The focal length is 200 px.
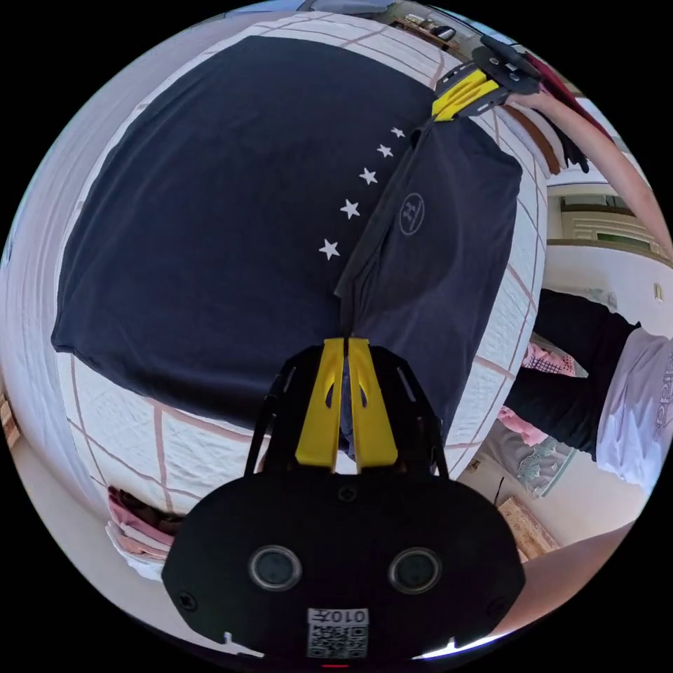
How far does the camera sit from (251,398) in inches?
5.98

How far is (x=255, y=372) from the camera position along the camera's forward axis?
14.9cm

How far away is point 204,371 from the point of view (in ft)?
0.45

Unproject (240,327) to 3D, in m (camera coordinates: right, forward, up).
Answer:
(-0.077, 0.143, 0.012)

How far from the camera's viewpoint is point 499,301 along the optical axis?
0.688 feet

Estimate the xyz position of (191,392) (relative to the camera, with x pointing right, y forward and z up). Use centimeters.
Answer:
(-12.6, 13.8, -4.3)

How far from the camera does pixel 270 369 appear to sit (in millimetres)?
154

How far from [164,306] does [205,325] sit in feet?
0.15

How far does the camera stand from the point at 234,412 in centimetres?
15.1

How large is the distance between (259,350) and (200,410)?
0.268 feet

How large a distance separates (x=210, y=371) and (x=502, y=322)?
1.153 feet

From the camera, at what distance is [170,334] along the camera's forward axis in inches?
4.93

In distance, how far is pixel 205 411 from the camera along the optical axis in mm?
145

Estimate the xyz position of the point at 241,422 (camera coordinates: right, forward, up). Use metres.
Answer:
(-0.087, 0.155, -0.071)

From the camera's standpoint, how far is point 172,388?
0.434 feet

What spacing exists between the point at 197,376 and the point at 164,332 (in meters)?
0.05
